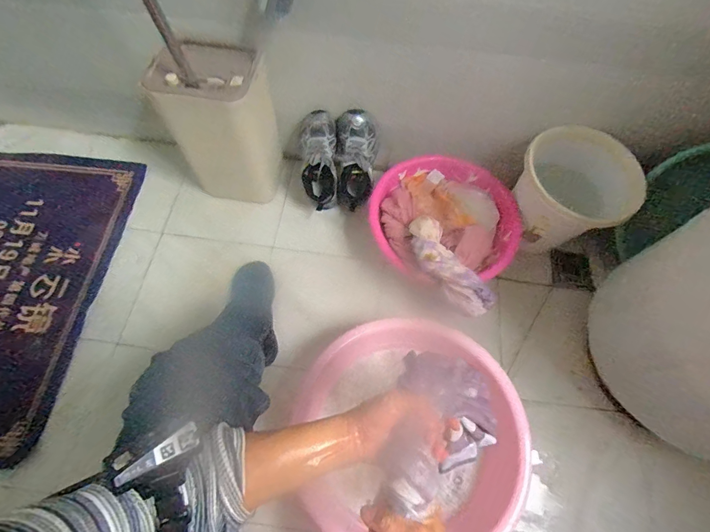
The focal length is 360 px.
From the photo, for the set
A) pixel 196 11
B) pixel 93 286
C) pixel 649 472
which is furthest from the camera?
pixel 93 286

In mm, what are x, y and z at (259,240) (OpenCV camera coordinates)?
(-257, -69, 960)

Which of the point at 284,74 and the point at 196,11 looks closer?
the point at 196,11

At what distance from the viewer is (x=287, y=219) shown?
971 mm

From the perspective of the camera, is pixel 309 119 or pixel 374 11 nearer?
pixel 374 11

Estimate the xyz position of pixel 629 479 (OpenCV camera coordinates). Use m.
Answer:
(0.583, 0.455, 0.759)

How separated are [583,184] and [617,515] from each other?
707 millimetres

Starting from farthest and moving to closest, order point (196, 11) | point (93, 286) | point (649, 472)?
point (93, 286) > point (649, 472) > point (196, 11)

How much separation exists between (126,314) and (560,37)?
113.4 centimetres

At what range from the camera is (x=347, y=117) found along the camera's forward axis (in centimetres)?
87.5

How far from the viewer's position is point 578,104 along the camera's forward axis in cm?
82.8

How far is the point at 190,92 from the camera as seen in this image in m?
0.700

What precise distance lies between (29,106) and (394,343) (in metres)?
1.240

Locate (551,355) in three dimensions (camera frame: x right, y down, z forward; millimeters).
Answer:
(474, 215, 861)

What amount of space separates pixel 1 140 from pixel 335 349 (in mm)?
1185

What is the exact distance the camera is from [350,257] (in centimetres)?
99.5

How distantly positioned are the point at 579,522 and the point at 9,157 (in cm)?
168.7

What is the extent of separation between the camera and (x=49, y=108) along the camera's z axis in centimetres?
108.1

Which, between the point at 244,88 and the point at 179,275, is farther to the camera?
the point at 179,275

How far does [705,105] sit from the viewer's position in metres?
0.749

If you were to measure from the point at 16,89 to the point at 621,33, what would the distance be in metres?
1.490

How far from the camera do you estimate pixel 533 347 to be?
868mm

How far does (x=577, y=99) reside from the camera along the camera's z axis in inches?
32.26
